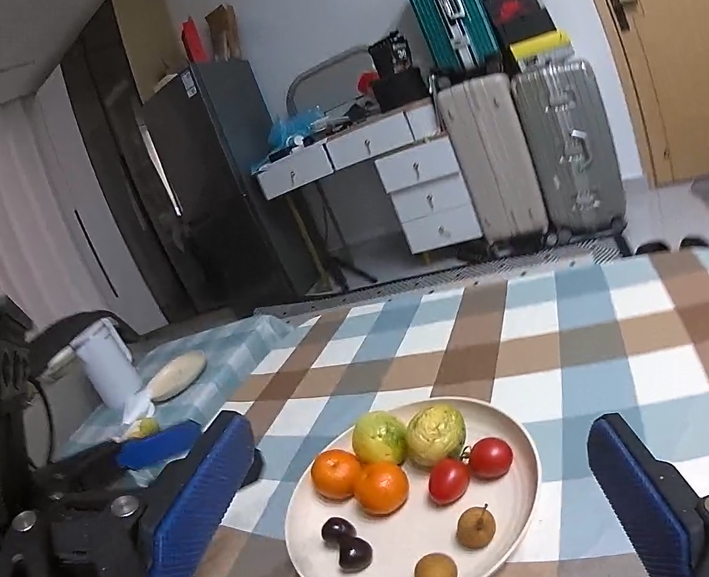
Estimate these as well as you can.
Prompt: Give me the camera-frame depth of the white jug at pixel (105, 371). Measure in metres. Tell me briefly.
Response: I'd estimate 1.07 metres.

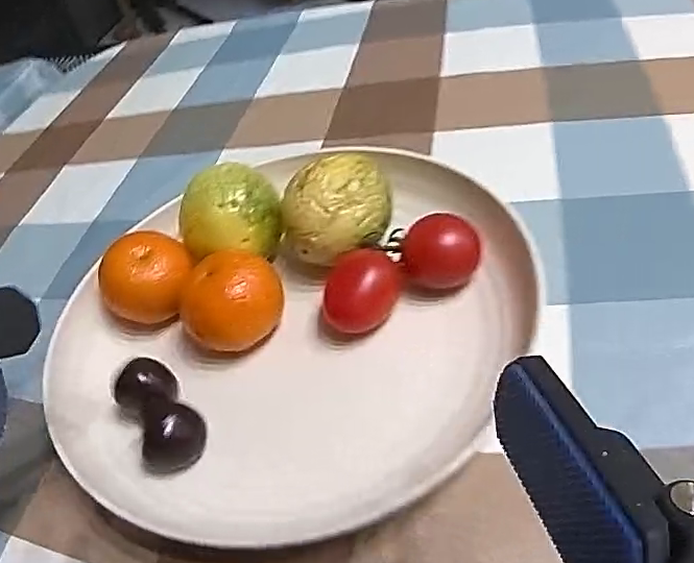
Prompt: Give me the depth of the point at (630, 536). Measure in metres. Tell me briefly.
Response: I'd estimate 0.07 metres.

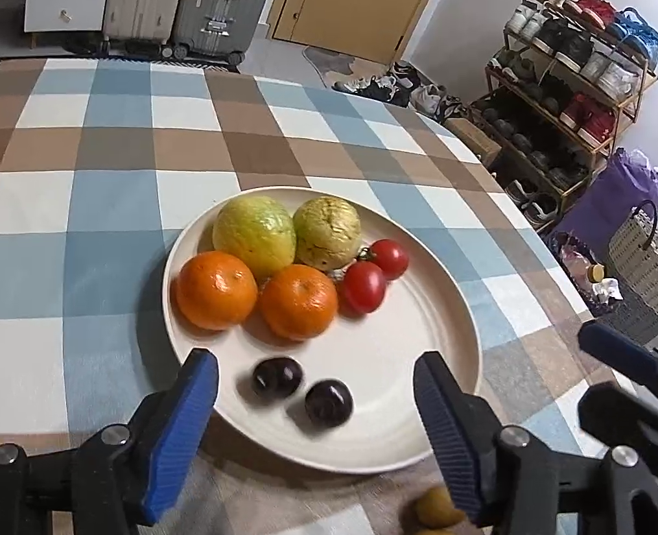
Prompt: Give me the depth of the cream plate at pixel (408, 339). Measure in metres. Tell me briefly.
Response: I'd estimate 0.28 metres.

